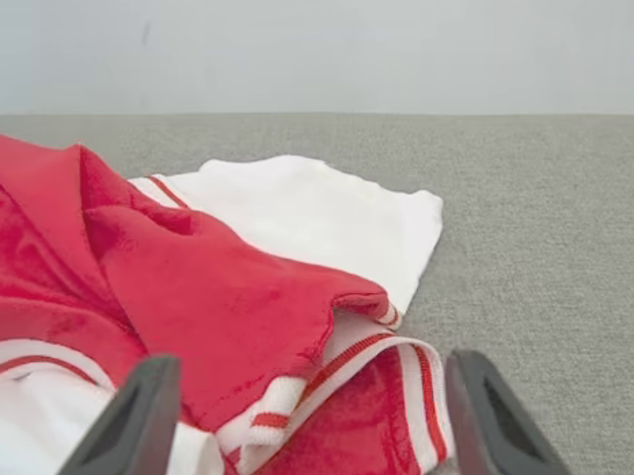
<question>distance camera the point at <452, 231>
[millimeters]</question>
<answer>312</answer>
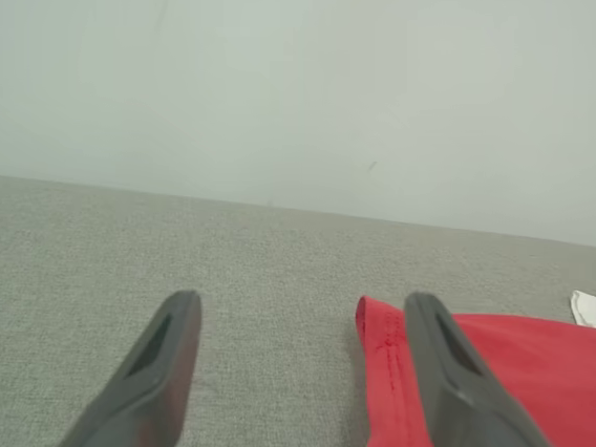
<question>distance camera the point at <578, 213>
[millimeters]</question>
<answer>746</answer>
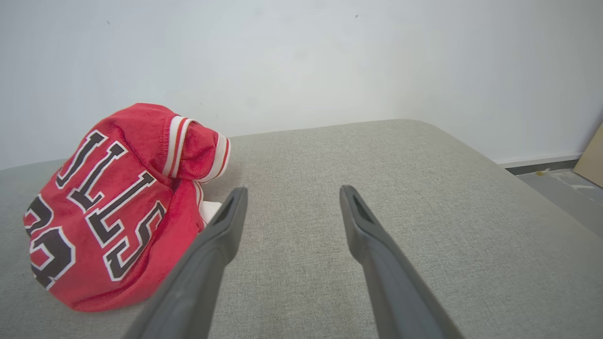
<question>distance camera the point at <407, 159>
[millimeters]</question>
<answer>349</answer>
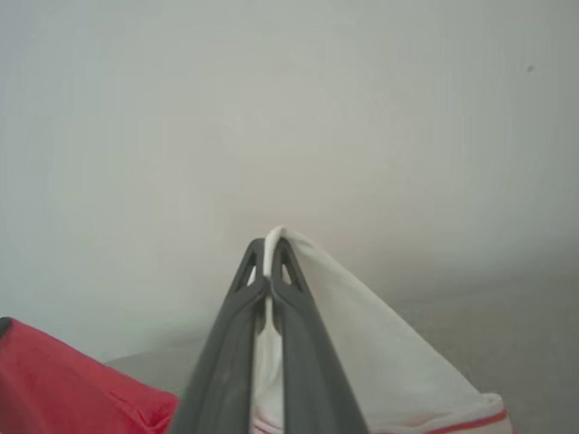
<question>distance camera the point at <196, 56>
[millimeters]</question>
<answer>409</answer>
